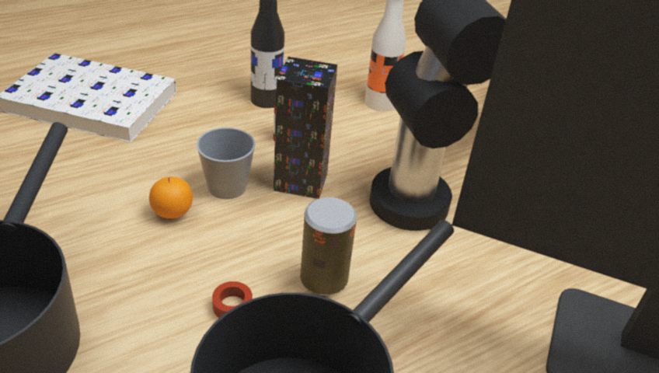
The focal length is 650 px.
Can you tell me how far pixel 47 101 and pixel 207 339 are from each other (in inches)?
25.51

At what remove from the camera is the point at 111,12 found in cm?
145.7

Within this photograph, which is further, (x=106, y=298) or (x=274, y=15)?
(x=274, y=15)

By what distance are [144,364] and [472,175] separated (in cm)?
44.1

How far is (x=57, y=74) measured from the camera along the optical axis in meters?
1.181

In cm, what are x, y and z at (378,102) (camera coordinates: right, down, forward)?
(9.1, -15.7, 121.3)

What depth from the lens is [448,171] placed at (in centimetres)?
109.7

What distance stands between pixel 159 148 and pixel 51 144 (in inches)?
9.84

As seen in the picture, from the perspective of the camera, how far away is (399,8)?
43.84 inches

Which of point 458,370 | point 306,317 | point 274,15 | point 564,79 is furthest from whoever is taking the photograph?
point 274,15

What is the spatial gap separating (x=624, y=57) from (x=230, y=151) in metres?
0.600

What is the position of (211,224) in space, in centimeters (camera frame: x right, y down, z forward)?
(-17.3, 5.6, 95.3)

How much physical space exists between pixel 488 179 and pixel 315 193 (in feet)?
1.091

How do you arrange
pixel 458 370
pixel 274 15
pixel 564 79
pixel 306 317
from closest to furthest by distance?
pixel 564 79, pixel 306 317, pixel 458 370, pixel 274 15

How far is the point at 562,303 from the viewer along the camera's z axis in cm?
87.3

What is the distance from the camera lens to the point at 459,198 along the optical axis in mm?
779

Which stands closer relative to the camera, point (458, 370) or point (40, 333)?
point (40, 333)

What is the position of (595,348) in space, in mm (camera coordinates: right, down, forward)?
(335, 204, 819)

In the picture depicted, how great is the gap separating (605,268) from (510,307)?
158 millimetres

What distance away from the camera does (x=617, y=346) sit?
824 mm

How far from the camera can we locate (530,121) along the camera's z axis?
68.5 cm

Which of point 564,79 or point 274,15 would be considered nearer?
point 564,79

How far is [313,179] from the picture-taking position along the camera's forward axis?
39.05 inches
